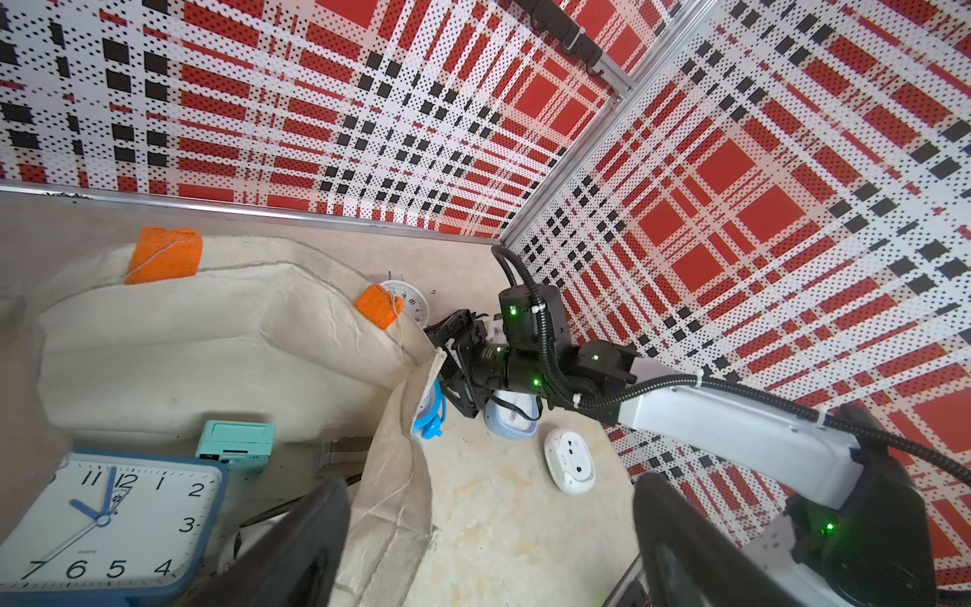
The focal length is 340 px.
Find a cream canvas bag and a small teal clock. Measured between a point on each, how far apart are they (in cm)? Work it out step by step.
Cream canvas bag: pixel (210, 341), depth ≈ 32.0 cm
Small teal clock: pixel (236, 443), depth ≈ 32.9 cm
Offset across the image ≈ 9.5 cm
Depth offset = 32.9 − 32.0 = 0.9 cm
Total distance = √(offset across the image² + depth offset²) = √(9.5² + 0.9²) = 9.5 cm
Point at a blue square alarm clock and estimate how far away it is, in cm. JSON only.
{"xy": [115, 519], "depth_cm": 28.1}
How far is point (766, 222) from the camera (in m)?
0.595
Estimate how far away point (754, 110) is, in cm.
59.8
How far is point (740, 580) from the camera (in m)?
0.060
